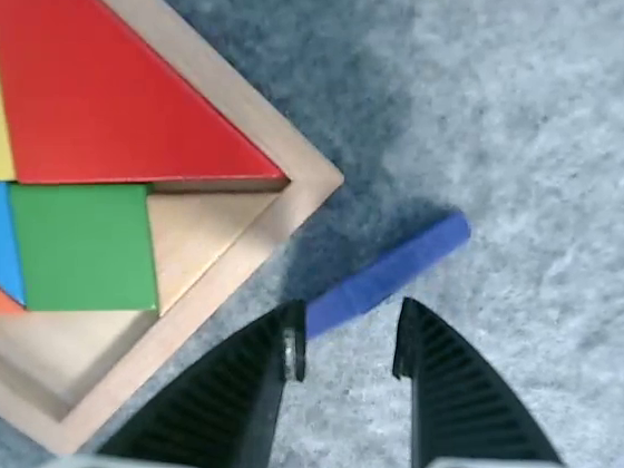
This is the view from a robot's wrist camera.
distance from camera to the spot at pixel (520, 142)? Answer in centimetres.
Around 13.6cm.
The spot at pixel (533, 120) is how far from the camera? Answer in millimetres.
Approximately 134mm.
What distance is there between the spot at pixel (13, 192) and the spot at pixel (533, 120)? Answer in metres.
Close to 0.138m.
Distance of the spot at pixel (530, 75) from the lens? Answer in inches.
Roughly 5.2in from the viewpoint.
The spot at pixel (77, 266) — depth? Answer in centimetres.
Looks like 13.8cm.
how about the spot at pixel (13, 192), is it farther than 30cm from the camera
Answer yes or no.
No
